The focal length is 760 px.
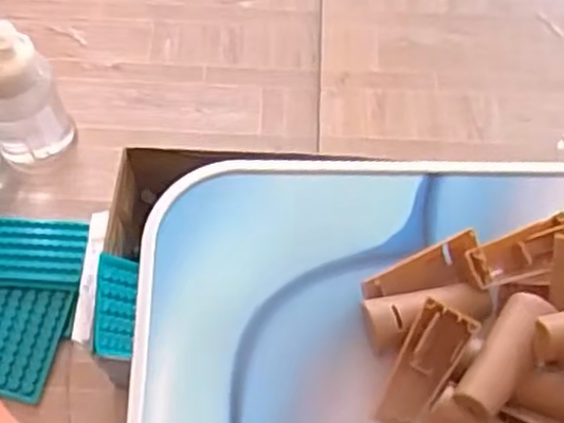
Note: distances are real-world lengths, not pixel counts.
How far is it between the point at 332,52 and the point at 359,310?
767 mm

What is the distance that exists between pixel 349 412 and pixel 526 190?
12.4 cm

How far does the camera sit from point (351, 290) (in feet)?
0.995

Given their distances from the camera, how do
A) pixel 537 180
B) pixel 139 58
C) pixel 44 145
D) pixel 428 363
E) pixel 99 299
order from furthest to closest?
pixel 139 58 → pixel 44 145 → pixel 99 299 → pixel 537 180 → pixel 428 363

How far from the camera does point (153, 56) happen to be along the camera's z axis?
0.994 meters

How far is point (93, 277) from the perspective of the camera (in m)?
0.725

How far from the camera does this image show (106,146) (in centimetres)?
94.3

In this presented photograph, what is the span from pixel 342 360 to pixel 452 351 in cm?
4.1

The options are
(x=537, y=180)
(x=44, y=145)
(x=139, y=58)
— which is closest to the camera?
(x=537, y=180)

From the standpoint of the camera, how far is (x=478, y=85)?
0.995m

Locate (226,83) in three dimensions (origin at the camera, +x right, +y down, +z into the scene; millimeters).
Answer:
(-72, -169, 994)

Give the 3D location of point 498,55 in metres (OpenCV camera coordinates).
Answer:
(0.283, -0.204, 1.001)

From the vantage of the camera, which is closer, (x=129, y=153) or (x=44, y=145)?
(x=129, y=153)

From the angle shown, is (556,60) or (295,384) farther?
(556,60)

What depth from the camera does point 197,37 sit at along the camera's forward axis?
1006 millimetres

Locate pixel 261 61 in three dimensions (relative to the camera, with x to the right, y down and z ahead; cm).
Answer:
(-2.7, -19.8, 100.4)

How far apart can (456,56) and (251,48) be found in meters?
0.271

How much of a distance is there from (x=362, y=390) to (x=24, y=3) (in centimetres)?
90.1

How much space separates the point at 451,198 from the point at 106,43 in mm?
777

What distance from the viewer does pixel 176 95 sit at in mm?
976

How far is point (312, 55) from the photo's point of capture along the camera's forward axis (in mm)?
1021

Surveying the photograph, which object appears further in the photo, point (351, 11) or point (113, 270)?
point (351, 11)

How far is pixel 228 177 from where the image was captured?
1.075 ft
